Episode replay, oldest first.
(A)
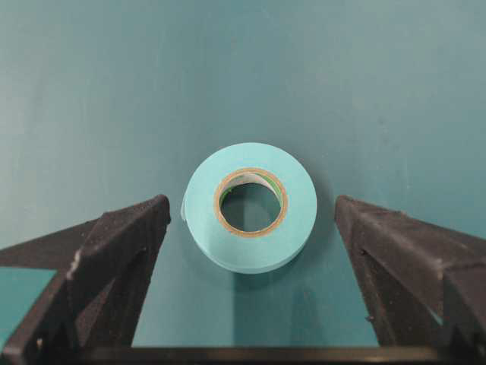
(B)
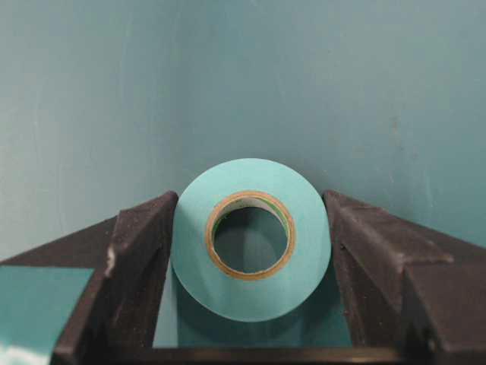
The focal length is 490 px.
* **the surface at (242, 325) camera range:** 163 millimetres
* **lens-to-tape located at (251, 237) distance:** 172 millimetres
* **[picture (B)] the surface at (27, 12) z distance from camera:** 205 millimetres
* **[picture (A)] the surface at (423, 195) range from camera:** 209 millimetres
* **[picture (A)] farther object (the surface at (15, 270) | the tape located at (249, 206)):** the tape located at (249, 206)
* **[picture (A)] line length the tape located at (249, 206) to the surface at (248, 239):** 21 millimetres
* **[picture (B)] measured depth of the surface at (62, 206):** 179 millimetres
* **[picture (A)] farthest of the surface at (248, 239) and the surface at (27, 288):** the surface at (248, 239)
